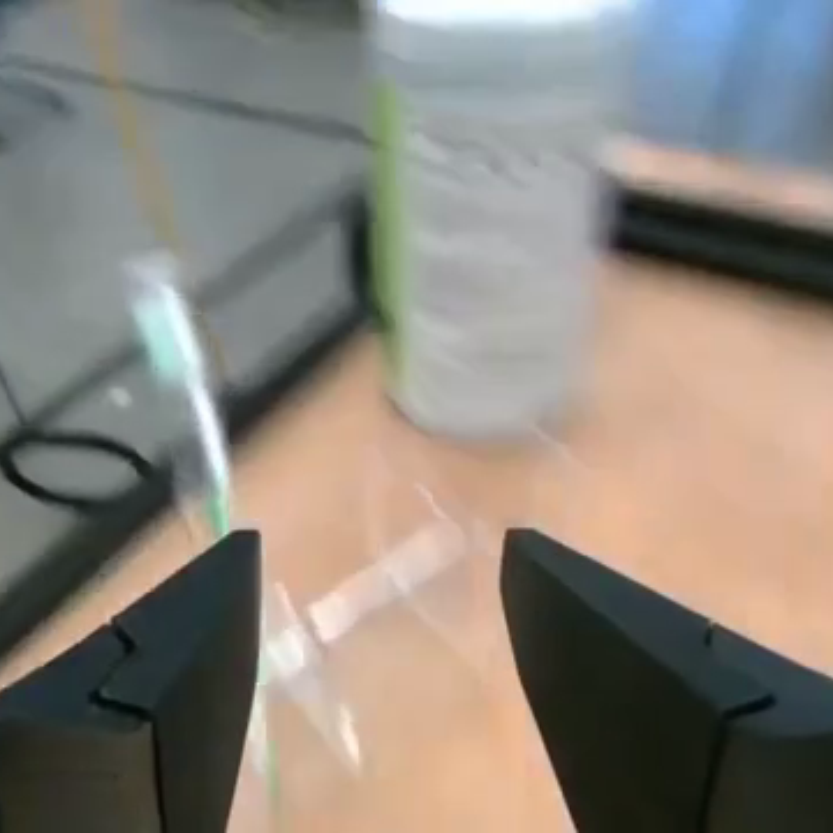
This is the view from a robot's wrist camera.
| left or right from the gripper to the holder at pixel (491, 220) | right |
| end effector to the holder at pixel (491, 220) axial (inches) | 9 |
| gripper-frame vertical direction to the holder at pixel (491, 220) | up |
